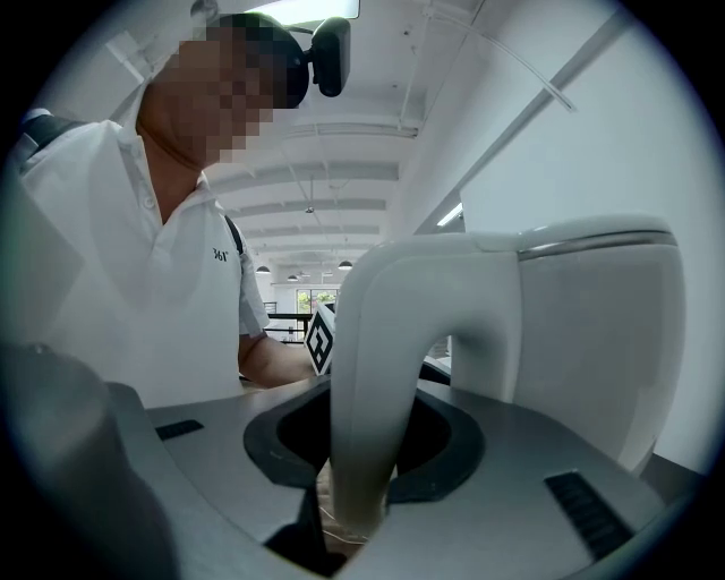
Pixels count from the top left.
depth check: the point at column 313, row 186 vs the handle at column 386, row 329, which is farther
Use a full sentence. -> Given the point at column 313, row 186 and the handle at column 386, row 329, the farther one from the lens is the point at column 313, row 186.
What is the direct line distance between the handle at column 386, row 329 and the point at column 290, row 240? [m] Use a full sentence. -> Taking depth into account, the handle at column 386, row 329 and the point at column 290, row 240 are 6.39 meters apart.
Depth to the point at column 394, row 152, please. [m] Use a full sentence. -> Looking through the camera, the point at column 394, row 152 is about 2.59 meters away.
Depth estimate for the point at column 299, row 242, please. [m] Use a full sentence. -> The z-distance from the camera to the point at column 299, row 242 is 5.76 meters.
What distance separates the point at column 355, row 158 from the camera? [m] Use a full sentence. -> The point at column 355, row 158 is at a depth of 2.81 meters.
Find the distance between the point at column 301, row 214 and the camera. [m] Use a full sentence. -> The depth of the point at column 301, row 214 is 4.88 meters.
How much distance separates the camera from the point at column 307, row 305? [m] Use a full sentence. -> The range from the camera to the point at column 307, row 305 is 6.08 meters.
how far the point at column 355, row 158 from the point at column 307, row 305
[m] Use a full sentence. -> Measured point to point, the point at column 355, row 158 and the point at column 307, row 305 are 4.91 meters apart.
